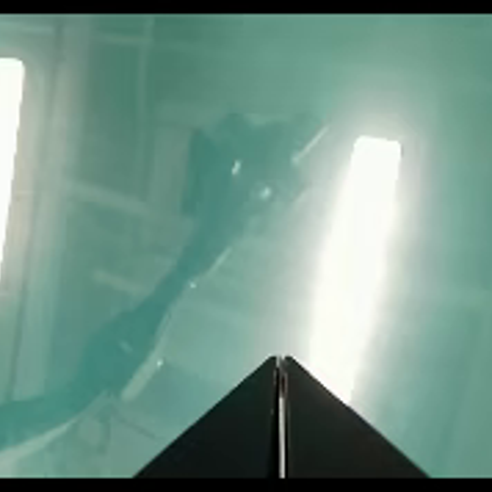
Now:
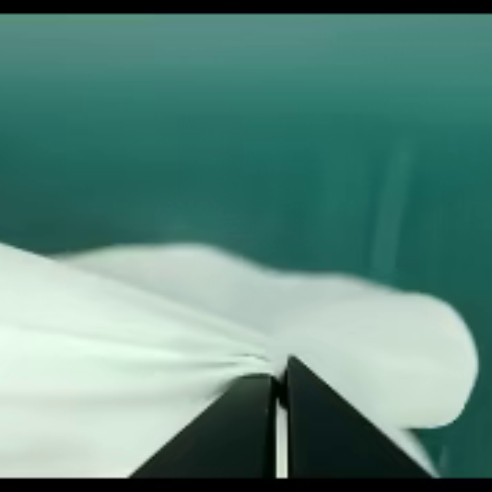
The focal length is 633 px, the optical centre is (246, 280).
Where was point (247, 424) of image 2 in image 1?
on the gripper
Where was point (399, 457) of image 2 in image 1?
on the gripper
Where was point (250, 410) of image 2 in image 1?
on the gripper
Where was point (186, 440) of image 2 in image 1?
on the gripper
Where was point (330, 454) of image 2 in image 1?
on the gripper
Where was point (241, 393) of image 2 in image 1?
on the gripper
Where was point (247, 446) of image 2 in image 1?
on the gripper
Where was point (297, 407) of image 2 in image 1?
on the gripper
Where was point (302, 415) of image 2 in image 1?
on the gripper
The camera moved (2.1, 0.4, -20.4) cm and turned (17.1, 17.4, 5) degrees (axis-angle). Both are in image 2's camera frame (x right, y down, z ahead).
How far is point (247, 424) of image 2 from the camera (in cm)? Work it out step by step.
Same point in image 1: it moves with the camera, so can't triangulate
Depth ~ 12.3 cm
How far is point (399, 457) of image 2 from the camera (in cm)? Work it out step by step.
Same point in image 1: it moves with the camera, so can't triangulate
Depth ~ 11.2 cm
